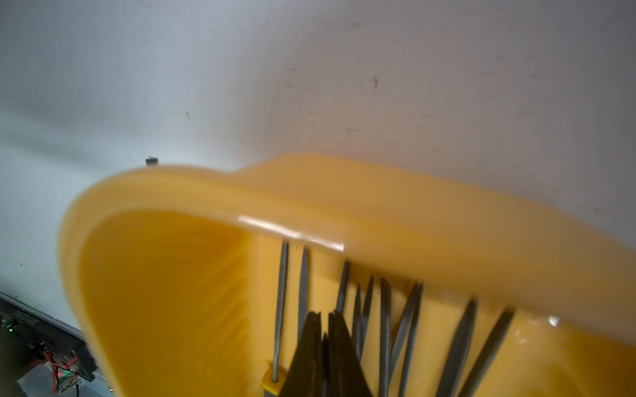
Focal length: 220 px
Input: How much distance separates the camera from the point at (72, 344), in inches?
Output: ~10.5 in
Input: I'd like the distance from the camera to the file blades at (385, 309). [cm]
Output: ~10.7 cm
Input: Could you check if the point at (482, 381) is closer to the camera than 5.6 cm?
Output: no
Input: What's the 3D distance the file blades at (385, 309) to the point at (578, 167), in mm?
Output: ~86 mm
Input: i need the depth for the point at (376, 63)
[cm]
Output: ~7.6 cm
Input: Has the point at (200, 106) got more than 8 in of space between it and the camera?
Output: no
